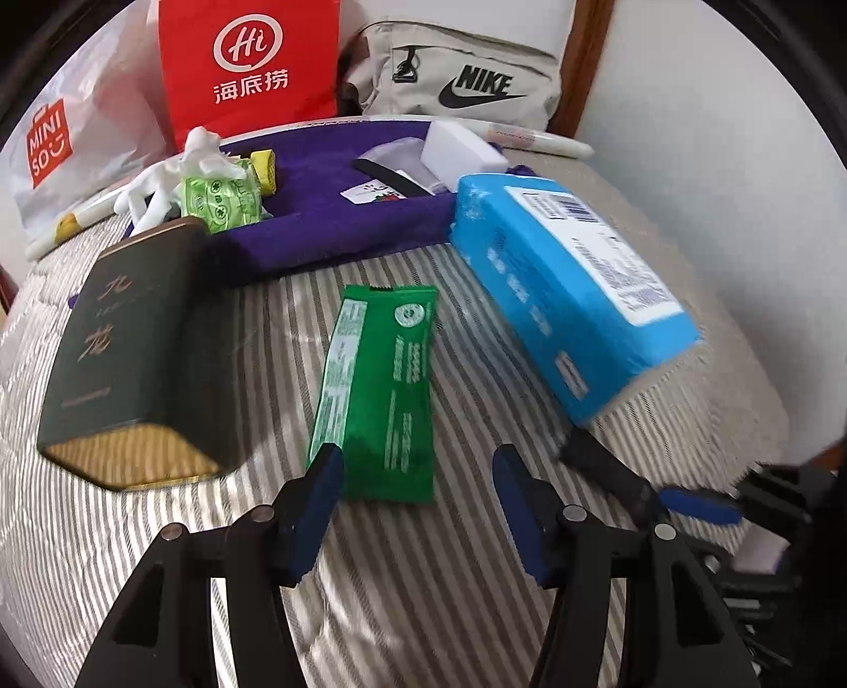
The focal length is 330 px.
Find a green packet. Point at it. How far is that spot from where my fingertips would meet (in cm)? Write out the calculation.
Where the fingertips would meet: at (417, 452), depth ≈ 13.1 cm
Green packet: at (375, 412), depth ≈ 14.3 cm
Ahead = object depth - fingertip depth = 14.3 - 13.1 = 1.2 cm
Right of the fingertips ≈ -1.9 cm
Down from the fingertips ≈ -1.5 cm
Distance = √(ahead² + right² + down²) = √(1.2² + (-1.9)² + (-1.5)²) = 2.7 cm
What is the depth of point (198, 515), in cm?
11.0
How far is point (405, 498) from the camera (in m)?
0.13
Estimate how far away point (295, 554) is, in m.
0.07
